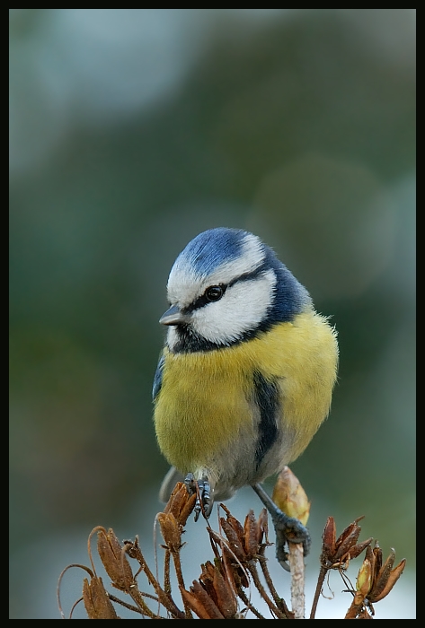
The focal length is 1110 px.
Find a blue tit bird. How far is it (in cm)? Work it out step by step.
Position in the image: (239, 368)
Opposite edges: (228, 497), (247, 233)
Apparent size = sqrt((247 - 228)^2 + (497 - 233)^2) = 265 px
Physical size ≈ 7.3 cm
Depth = focal length * physical size / apparent size = 1110 * 7.3 / 265 = 30.6 cm
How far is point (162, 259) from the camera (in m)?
0.378
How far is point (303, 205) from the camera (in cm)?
38.9
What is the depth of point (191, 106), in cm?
38.3
